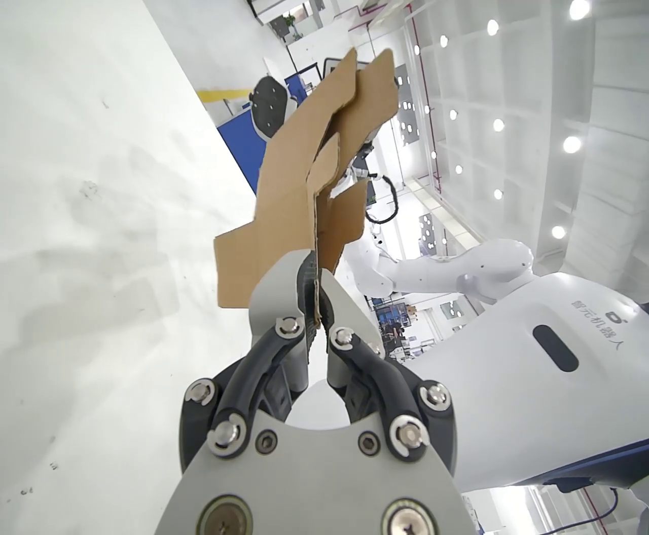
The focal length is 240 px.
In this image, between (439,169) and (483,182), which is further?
(439,169)

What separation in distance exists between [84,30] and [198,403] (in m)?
0.494

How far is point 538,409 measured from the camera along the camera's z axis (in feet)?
0.923

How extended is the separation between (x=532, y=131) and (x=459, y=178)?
7.894 ft

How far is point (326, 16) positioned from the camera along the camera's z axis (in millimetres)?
5476

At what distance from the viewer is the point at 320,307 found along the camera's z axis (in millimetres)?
115

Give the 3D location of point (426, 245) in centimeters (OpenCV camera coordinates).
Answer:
(313.7, -81.1, 686.2)

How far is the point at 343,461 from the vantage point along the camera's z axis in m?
0.055

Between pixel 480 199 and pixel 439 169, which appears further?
pixel 439 169

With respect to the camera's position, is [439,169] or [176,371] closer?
[176,371]

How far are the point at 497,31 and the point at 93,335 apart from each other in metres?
6.416

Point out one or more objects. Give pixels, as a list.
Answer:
- carton (295, 167)

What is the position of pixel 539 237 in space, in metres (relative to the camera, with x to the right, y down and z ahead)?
(4.400, -0.733, 4.543)

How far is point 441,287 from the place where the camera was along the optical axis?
56.0 centimetres

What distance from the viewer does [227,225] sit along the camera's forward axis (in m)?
0.474

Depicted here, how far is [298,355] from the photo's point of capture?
0.090 metres

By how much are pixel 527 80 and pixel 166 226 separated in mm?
5847

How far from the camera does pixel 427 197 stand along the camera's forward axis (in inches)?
271.70
